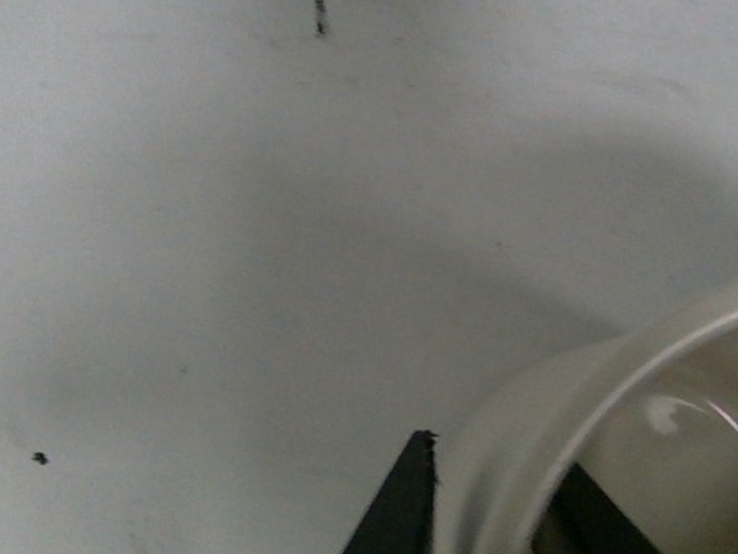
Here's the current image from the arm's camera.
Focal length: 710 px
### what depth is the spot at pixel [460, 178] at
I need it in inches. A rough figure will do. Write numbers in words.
six inches

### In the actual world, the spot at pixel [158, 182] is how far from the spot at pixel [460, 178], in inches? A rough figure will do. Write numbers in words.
three inches

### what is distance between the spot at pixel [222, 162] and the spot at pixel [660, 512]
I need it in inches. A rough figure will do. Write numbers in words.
five inches

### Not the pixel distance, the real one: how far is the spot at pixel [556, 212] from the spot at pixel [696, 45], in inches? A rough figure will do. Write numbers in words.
two inches

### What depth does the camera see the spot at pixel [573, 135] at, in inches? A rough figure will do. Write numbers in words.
seven inches

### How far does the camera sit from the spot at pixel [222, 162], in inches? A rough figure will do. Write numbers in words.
six inches

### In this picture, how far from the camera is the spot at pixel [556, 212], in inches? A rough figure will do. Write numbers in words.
six inches

